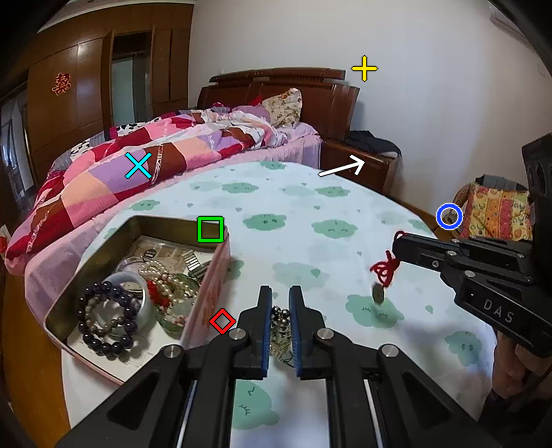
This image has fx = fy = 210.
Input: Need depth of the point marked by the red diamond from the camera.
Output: Estimated at 0.191 metres.
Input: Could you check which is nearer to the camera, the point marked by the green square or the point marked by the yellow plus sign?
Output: The point marked by the green square, it seems.
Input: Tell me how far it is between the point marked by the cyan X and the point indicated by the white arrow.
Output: Approximately 1.332 metres.
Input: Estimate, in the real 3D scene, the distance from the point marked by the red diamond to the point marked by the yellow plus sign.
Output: It's about 1.936 metres.
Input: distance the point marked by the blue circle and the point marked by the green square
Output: roughly 1.054 metres
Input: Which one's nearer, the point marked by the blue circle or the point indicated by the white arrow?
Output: The closer one is the point marked by the blue circle.
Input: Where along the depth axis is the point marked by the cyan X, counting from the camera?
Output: The depth is 0.680 metres.
